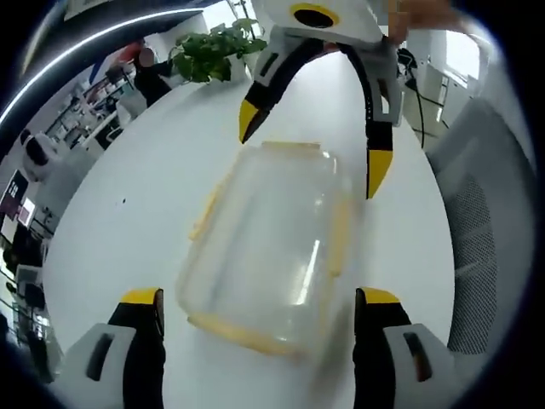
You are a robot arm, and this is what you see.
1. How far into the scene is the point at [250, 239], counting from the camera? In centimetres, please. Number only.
21.1
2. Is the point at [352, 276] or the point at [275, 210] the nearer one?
point at [352, 276]
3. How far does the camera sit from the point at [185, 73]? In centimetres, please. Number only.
47.7
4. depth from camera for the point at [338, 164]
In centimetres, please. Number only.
24.8
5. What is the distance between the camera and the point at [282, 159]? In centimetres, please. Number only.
27.5
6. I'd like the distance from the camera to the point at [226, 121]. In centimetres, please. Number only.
39.4
